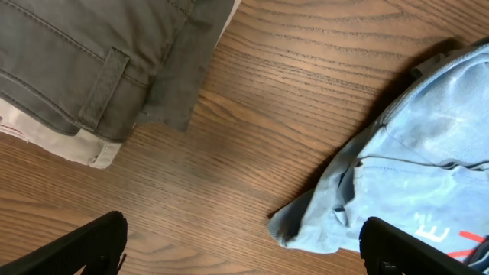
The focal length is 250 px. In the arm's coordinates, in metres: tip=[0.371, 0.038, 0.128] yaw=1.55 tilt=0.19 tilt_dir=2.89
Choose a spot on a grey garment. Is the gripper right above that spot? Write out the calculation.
Grey garment: pixel (89, 50)
Going straight down, the gripper lands at: (238, 135)
Gap right in the image ≈ -0.079 m
Gap up in the image ≈ 0.066 m
Image right, in the arm's axes = (cos(yaw), sin(yaw)) = (cos(1.55), sin(1.55)) = (0.021, 1.000)
Image up, in the arm's axes = (-sin(yaw), cos(yaw)) = (-1.000, 0.021)
Move = gap right * image right + gap up * image up = -0.079 * (0.021, 1.000) + 0.066 * (-1.000, 0.021) = (-0.068, -0.078) m
New position = tip + move = (0.371, 0.038) + (-0.068, -0.078) = (0.303, -0.040) m
Distance to move = sqrt((-0.068)^2 + (-0.078)^2) = 0.103 m
Lined up (within 0.02 m)? 0.103 >= 0.02, so no
